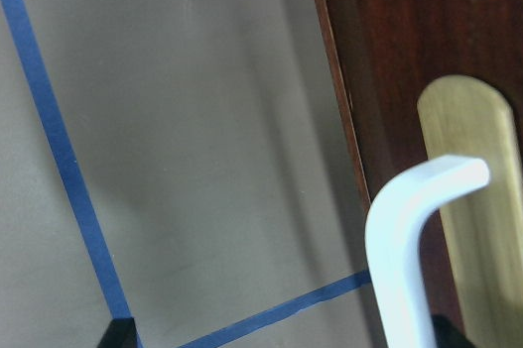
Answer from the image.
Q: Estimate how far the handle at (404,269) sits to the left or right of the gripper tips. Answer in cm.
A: 3.5 cm right
